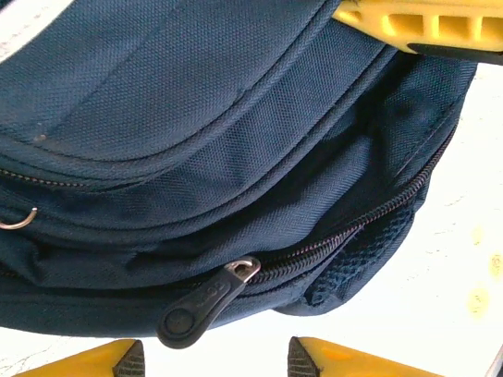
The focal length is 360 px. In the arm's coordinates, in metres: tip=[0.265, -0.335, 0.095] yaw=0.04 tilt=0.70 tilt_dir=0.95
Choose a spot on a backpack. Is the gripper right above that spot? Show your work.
Backpack: pixel (200, 205)
Spot straight below the gripper: (159, 323)
Error right in the picture ≈ 0.006 m
Error up in the picture ≈ 0.041 m
Picture right, in the arm's axes = (cos(yaw), sin(yaw)) = (cos(0.04), sin(0.04)) = (0.999, 0.040)
Picture up, in the arm's axes = (-sin(yaw), cos(yaw)) = (-0.040, 0.999)
Move = error right × picture right + error up × picture up = 0.006 × (0.999, 0.040) + 0.041 × (-0.040, 0.999) = (0.004, 0.041) m
Target = tip + move = (0.265, -0.335) + (0.004, 0.041) = (0.269, -0.294) m
Length of the move = √(0.004² + 0.041²) = 0.041 m
Lined up (within 0.02 m)? 0.041 ≥ 0.02, so no
